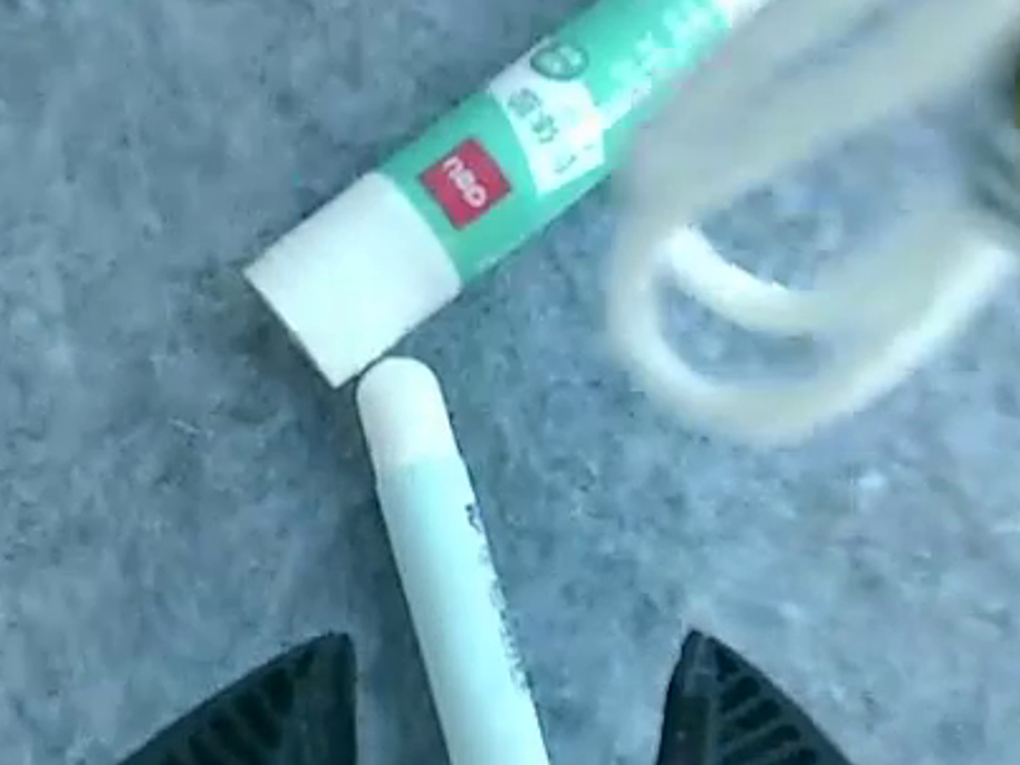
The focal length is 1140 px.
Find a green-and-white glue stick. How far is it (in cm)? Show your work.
Pixel: (390, 251)
Edges: (492, 80), (582, 196)
Apparent size = √((582 - 492)² + (196 - 80)²) = 147 px
True size ≈ 2.0 cm
Distance from the camera = focal length × true size / apparent size = 1140 × 2.0 / 147 = 15.5 cm
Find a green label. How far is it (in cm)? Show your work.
Pixel: (536, 137)
Edges: (428, 221), (715, 2)
Apparent size = √((715 - 428)² + (221 - 2)²) = 361 px
True size ≈ 4.9 cm
Distance from the camera = focal length × true size / apparent size = 1140 × 4.9 / 361 = 15.5 cm
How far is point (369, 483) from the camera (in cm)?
15.9
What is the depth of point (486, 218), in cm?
15.0
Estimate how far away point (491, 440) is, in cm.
16.1
